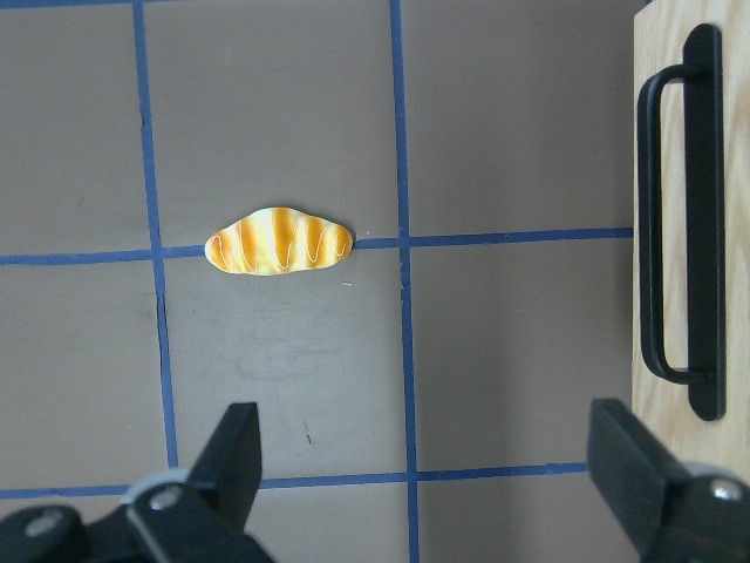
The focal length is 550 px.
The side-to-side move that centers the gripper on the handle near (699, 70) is sixteen centimetres to the right.
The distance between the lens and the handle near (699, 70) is thirty-one centimetres.
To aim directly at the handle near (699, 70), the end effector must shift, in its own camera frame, up.
